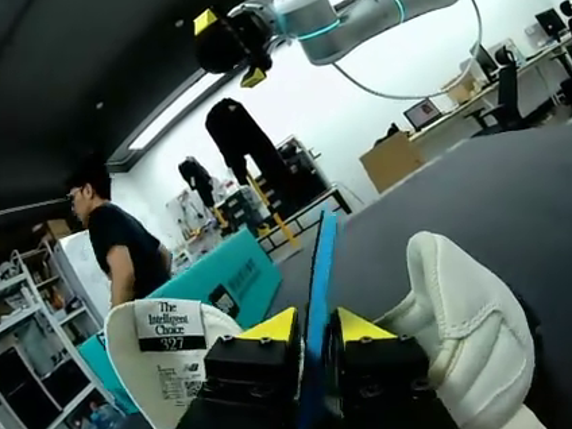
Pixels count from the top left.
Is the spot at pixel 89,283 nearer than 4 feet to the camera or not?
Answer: no
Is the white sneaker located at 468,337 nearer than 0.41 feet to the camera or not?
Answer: yes
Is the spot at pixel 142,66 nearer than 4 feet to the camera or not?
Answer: no
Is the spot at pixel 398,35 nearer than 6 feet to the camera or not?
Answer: no
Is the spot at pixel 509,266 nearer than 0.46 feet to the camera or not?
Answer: no
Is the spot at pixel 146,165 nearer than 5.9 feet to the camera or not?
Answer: no
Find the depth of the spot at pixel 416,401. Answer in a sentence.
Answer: It's 0.2 feet away.
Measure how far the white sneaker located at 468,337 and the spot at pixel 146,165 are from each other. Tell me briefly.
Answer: About 13.6 feet.
